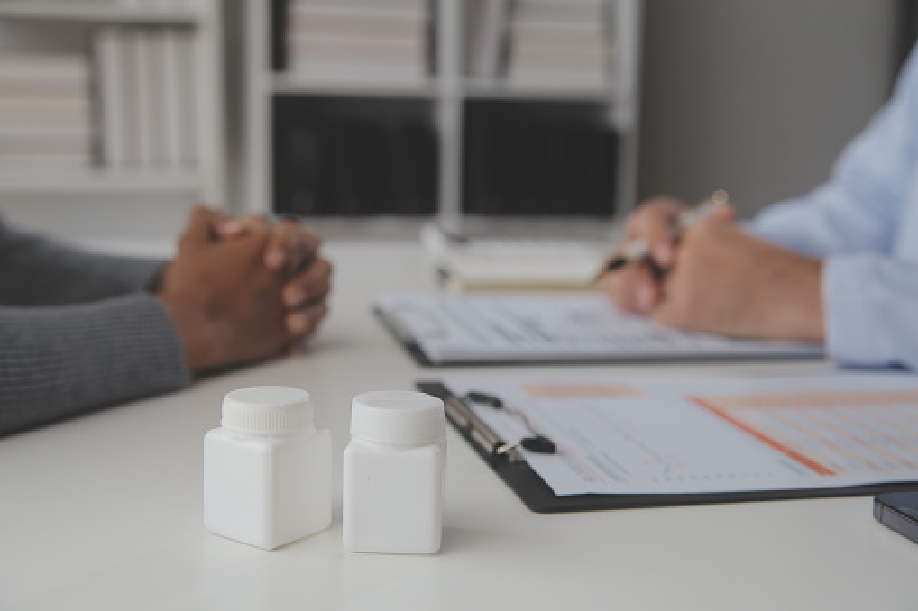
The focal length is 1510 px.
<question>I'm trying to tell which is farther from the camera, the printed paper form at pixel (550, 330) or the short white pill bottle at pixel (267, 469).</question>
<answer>The printed paper form</answer>
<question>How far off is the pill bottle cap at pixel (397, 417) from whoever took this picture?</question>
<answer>Around 61.0 cm</answer>
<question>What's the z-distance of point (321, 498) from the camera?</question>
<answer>Around 63.2 cm</answer>
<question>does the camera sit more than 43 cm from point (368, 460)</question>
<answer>Yes</answer>
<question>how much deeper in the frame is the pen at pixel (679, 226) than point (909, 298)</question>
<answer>Around 14.9 cm</answer>
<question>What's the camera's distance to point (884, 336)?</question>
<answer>Around 88.8 cm</answer>
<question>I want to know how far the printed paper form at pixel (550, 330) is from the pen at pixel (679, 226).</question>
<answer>Around 15.5 cm</answer>
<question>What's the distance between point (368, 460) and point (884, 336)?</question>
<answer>Around 40.0 cm</answer>
